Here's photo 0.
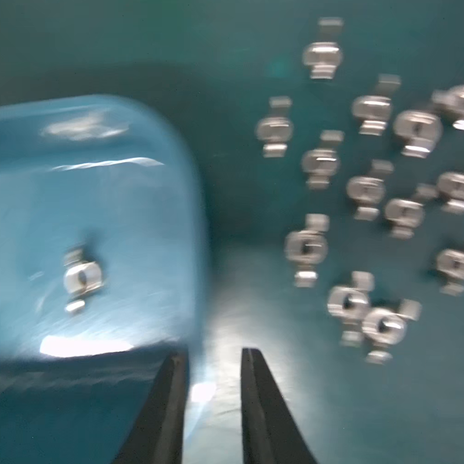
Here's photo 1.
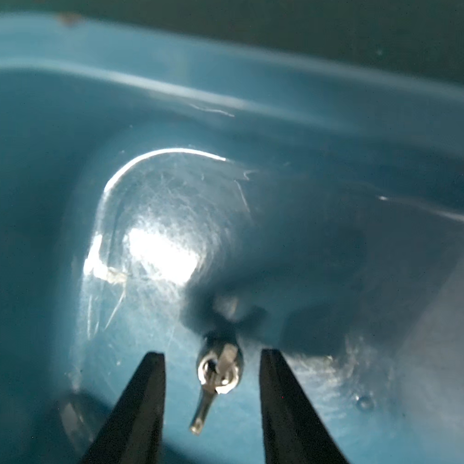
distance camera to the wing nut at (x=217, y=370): 11 cm
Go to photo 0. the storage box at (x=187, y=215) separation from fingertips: 12 cm
